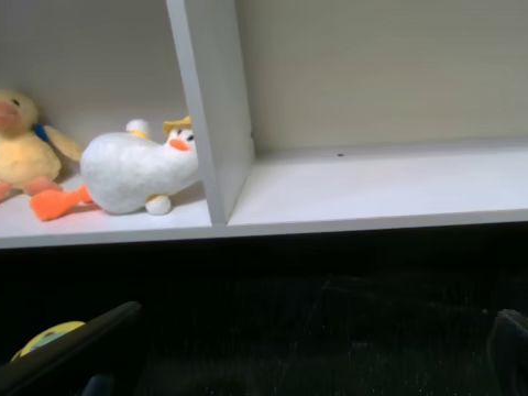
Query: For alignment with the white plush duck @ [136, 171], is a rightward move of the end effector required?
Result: No
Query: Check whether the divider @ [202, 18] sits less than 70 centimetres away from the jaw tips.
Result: Yes
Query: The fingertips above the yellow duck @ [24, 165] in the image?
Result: No.
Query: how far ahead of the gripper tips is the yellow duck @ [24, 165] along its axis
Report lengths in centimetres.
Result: Roughly 27.5 centimetres.
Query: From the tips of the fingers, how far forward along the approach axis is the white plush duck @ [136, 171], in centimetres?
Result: Roughly 21.3 centimetres ahead of the tips.
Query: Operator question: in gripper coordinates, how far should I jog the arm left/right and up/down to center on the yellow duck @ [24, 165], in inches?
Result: Move the gripper 12.6 inches left and 2.9 inches down.
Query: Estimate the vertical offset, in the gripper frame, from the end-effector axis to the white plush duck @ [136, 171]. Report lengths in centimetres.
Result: It's 5.2 centimetres down in the gripper's frame.
